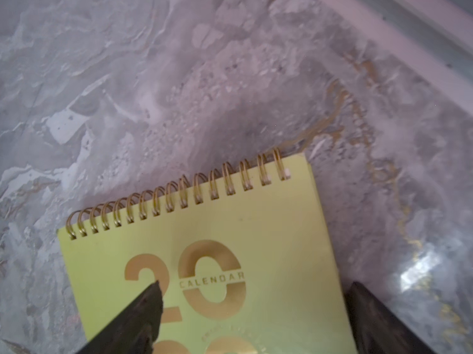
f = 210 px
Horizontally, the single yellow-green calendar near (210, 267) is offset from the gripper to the left.
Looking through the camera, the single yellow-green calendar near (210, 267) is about 10 centimetres away.
